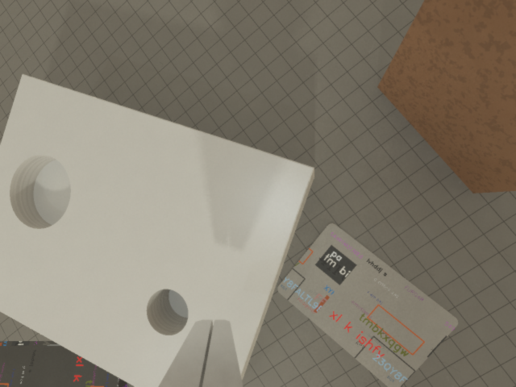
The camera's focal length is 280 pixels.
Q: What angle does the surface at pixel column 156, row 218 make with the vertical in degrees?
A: 90
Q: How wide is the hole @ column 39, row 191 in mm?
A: 41
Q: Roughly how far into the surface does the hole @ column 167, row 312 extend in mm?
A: 22
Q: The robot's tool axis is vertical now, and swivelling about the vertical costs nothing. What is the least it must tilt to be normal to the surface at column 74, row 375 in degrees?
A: 18
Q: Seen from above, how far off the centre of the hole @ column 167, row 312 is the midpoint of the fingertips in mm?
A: 33
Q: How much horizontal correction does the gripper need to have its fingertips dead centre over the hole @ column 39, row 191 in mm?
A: 124
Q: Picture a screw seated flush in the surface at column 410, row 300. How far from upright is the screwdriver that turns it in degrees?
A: 0
